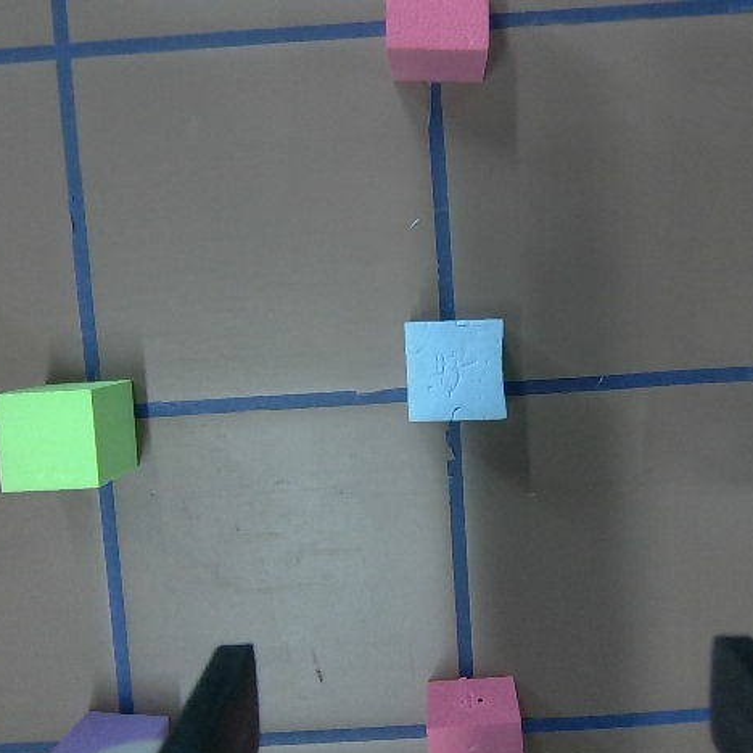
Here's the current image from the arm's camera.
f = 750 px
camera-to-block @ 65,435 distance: 0.446 meters
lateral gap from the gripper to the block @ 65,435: 0.227 meters to the left
